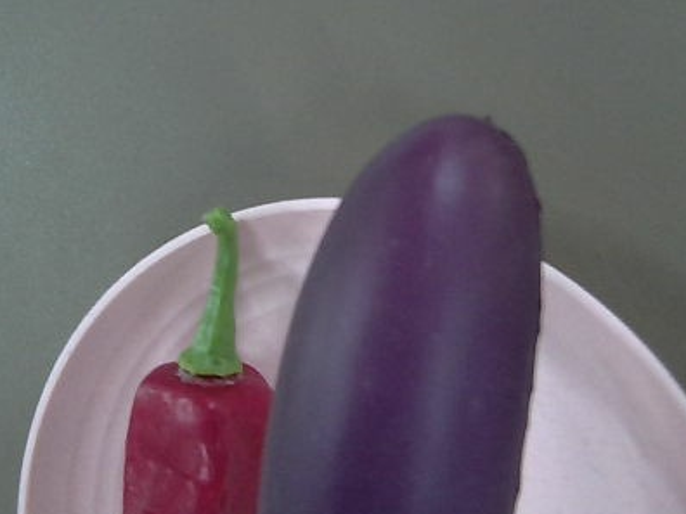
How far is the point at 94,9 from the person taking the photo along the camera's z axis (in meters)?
0.262

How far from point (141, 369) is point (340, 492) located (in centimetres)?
13.0

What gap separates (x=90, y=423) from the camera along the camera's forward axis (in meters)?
0.247

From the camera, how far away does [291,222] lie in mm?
223

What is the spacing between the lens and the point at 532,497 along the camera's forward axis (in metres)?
0.217

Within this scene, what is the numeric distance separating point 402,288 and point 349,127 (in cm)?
10.7

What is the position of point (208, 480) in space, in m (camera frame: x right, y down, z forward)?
(-0.035, 0.059, 0.214)

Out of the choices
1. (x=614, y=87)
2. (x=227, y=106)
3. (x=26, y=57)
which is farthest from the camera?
(x=26, y=57)

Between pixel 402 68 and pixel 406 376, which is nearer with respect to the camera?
pixel 406 376

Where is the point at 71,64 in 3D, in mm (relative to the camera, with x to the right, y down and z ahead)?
(-92, -65, 266)

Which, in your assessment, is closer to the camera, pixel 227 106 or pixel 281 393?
pixel 281 393

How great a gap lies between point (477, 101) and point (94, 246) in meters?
0.135

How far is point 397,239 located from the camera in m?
0.147

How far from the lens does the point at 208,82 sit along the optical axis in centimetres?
25.1

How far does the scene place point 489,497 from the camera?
13.6cm

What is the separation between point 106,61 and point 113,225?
0.055m

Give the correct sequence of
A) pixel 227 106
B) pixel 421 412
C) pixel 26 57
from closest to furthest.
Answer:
pixel 421 412 < pixel 227 106 < pixel 26 57

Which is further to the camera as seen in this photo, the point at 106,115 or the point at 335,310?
the point at 106,115

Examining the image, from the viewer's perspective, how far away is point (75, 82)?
266 mm

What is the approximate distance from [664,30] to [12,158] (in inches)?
8.32

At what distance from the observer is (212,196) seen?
0.829 ft

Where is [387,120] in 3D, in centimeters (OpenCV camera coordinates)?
(1.3, -4.0, 23.4)

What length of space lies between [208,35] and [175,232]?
6.4cm
